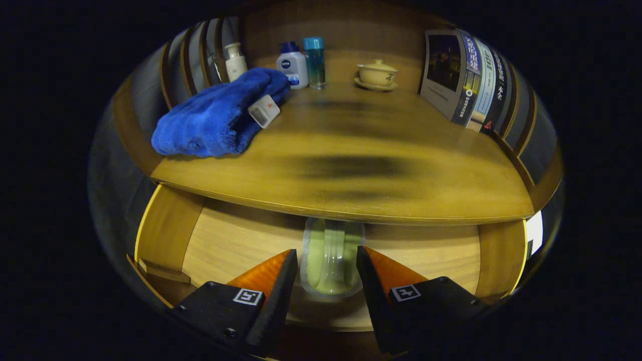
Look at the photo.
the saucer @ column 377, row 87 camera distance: 24.6 cm
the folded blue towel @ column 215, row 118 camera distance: 10.8 cm
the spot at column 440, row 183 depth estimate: 11.0 cm
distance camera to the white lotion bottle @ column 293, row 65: 22.5 cm
